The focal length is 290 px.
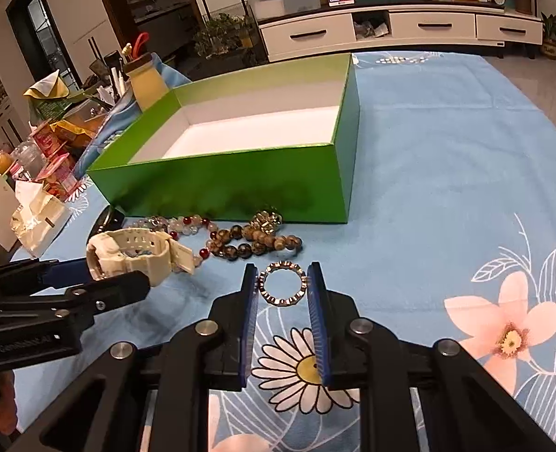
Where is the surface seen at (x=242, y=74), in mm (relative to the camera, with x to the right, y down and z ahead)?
(-48, -199, 343)

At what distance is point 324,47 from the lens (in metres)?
1.562

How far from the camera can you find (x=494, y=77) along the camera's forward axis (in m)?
0.314

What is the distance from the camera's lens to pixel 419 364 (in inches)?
2.56

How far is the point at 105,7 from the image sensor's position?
1681 mm

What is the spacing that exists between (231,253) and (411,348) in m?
0.169

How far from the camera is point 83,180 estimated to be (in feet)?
1.449

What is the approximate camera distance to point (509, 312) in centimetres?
13.2

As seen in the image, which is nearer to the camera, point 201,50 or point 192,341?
point 192,341

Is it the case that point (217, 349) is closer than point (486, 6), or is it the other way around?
point (217, 349)

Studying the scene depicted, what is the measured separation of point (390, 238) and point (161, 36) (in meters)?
3.547

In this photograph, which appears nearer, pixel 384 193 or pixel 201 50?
pixel 384 193

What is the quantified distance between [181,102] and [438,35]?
177.6 cm

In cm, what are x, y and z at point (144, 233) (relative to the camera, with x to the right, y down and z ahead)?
(-9.0, 0.6, 18.0)

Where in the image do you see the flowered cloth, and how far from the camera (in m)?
(453,222), 0.190 m

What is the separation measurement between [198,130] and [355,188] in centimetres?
27.5

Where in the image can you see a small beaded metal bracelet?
[282,283]

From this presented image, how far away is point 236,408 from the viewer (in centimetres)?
14.8

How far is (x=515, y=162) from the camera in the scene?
0.204 m
